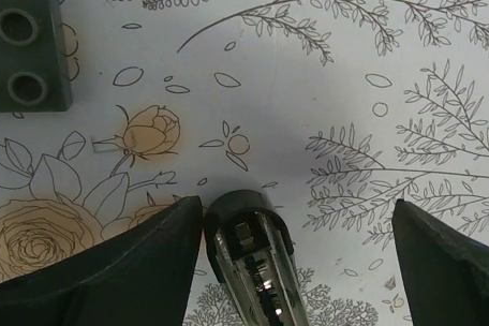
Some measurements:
Q1. Range to the dark grey studded plastic brick at (10, 4)?
A1. 10.7 cm

Q2. What's the left-right separation from the fingertips to the dark grey studded plastic brick at (10, 4)?
A2. 7.4 cm to the left

